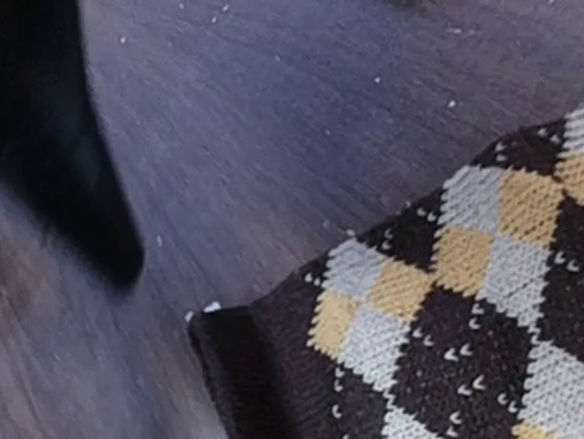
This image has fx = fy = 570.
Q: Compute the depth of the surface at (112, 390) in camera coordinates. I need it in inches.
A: Approx. 5.6 inches.
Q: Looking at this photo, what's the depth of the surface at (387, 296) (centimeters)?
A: Approx. 10.4 centimeters.
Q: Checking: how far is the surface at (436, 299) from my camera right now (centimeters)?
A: Approx. 9.8 centimeters.
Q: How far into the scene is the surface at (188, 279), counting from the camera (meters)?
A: Approx. 0.143 meters.
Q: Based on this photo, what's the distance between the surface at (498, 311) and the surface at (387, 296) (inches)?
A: Approx. 0.9 inches.
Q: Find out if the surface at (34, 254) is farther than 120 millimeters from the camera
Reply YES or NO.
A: YES.
